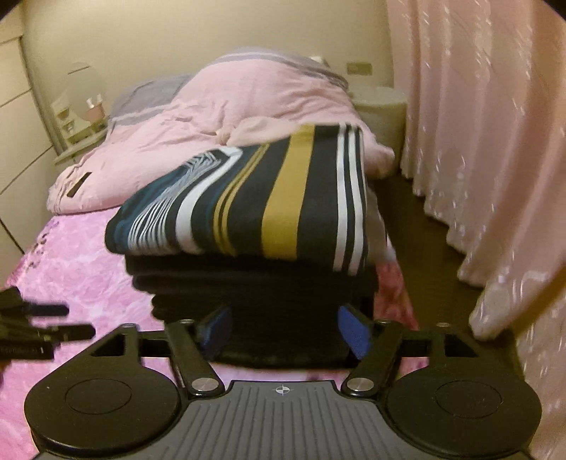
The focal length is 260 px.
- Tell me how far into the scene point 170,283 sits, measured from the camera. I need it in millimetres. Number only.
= 321
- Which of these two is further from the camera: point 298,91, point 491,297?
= point 298,91
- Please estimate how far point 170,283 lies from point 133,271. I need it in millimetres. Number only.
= 61
